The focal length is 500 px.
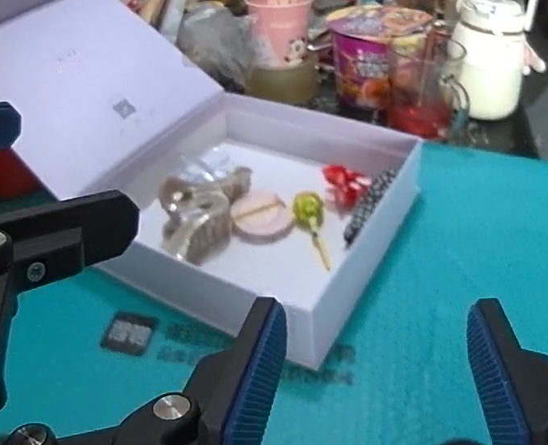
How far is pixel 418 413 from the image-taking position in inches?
11.39

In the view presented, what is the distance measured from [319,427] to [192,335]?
115 millimetres

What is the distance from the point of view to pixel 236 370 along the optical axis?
95mm

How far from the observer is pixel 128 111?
0.454m

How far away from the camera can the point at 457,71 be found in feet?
1.575

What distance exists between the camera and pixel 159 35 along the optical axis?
523 mm

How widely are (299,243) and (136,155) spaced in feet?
0.543

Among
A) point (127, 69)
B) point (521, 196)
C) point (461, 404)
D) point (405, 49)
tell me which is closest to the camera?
point (461, 404)

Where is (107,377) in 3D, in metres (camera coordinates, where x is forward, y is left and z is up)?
(0.329, 0.120, -0.109)

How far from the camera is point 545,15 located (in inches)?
121.29

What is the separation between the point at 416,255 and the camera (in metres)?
0.399

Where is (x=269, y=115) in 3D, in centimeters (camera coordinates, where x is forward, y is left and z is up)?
(50.7, 0.6, 10.9)

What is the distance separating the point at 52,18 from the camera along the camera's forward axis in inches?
18.64

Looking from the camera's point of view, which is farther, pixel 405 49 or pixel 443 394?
pixel 405 49

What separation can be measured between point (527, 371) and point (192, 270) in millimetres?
266

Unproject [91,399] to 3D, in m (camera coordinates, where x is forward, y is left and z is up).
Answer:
(0.315, 0.130, -0.122)

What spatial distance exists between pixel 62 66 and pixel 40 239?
401mm

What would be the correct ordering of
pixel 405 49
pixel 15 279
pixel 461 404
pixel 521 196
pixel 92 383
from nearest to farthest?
pixel 15 279, pixel 461 404, pixel 92 383, pixel 521 196, pixel 405 49

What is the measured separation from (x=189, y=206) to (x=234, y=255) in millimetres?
54

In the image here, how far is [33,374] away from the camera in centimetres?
33.1

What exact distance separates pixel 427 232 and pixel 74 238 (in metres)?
0.352

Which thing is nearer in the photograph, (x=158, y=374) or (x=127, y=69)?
(x=158, y=374)
